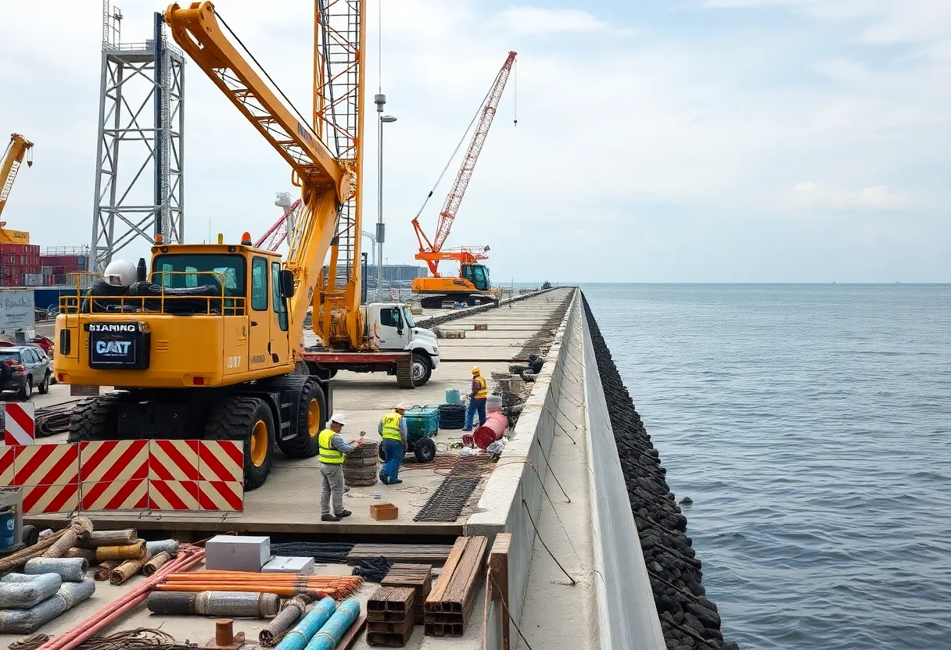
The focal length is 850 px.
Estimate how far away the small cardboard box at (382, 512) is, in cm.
1070.3
